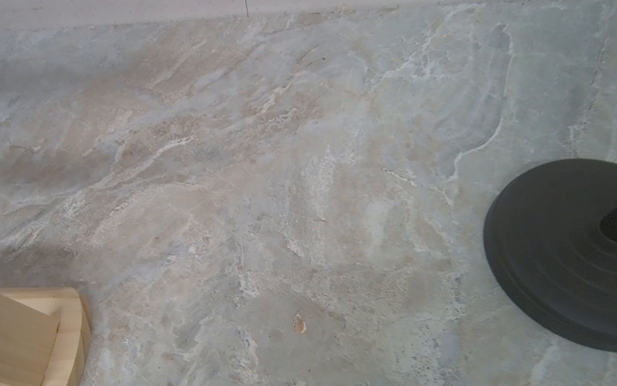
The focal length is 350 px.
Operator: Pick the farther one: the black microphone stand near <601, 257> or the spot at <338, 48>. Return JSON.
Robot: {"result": "spot at <338, 48>"}
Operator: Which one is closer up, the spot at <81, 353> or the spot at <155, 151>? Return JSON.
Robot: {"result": "spot at <81, 353>"}
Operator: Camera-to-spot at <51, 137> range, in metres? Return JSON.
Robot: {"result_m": 0.315}
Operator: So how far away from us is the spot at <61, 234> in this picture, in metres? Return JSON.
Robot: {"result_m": 0.258}
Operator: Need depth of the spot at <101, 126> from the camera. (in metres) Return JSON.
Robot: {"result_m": 0.319}
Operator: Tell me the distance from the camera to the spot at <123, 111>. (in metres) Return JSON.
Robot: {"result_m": 0.327}
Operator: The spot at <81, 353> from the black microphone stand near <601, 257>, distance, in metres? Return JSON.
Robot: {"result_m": 0.312}
